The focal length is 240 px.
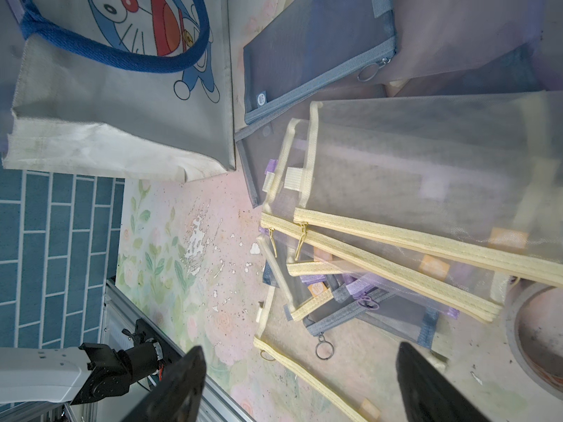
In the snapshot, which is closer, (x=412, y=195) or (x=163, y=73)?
(x=412, y=195)

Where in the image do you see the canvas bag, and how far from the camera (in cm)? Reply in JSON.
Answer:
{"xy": [118, 121], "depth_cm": 28.3}

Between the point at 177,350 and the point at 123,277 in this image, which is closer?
the point at 177,350

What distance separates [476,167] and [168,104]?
35.2cm

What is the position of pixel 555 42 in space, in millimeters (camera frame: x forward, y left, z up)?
(191, -231, 133)

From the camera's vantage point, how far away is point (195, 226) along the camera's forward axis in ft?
1.51

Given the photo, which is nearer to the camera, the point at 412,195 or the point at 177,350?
the point at 412,195

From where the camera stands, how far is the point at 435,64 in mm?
227

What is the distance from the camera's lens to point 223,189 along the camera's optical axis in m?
0.42

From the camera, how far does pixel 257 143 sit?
1.211 feet

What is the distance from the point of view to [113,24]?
0.28 meters

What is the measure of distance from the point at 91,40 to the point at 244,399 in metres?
0.47

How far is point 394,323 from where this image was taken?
253 millimetres

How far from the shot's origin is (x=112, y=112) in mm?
280

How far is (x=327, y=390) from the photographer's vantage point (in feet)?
0.95

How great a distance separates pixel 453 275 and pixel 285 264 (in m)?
0.19

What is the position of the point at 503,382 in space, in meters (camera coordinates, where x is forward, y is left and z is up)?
(0.198, -0.199, -0.143)
